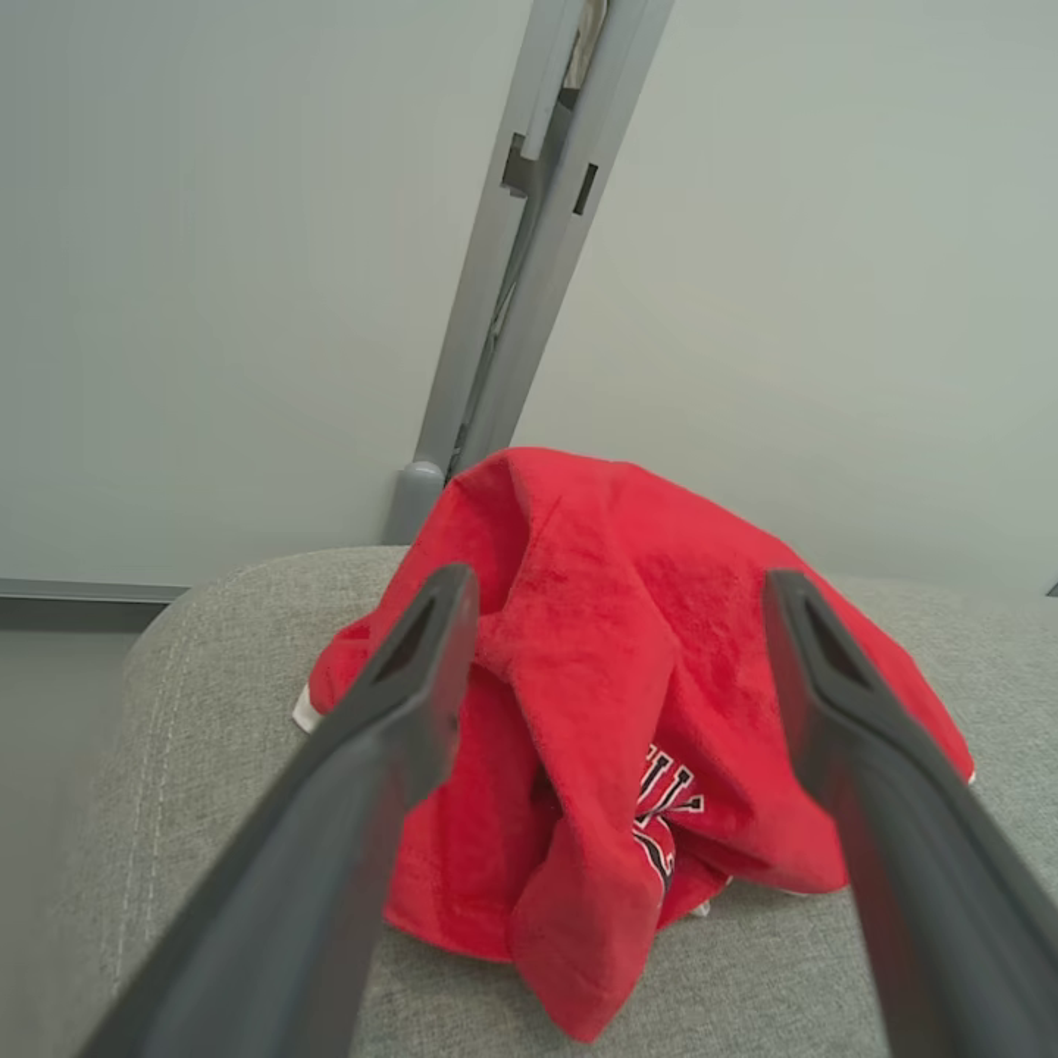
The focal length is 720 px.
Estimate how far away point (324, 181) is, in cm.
46.3
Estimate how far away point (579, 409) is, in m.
0.633
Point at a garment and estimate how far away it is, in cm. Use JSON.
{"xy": [622, 798], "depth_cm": 16.6}
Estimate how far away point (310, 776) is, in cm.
7.2
